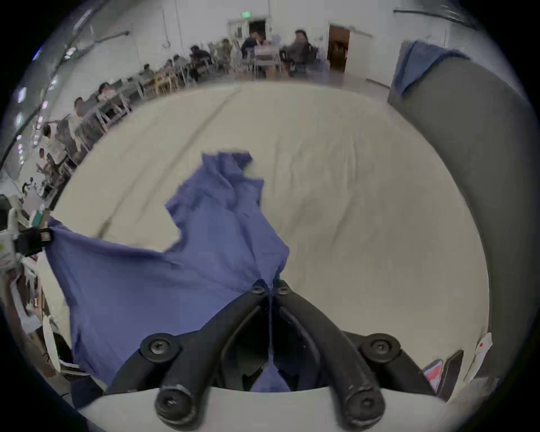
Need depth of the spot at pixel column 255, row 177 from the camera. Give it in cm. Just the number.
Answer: 30.2
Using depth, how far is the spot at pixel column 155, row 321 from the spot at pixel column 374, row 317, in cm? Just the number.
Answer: 28.4
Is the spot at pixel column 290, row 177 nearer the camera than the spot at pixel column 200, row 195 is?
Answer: No
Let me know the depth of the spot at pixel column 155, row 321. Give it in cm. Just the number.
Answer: 12.4
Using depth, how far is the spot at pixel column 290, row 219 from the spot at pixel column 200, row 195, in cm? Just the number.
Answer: 14.1
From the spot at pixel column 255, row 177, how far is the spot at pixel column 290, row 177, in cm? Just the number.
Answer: 6.9
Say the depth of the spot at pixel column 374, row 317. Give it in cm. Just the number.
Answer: 16.7
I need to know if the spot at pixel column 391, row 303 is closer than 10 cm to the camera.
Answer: No
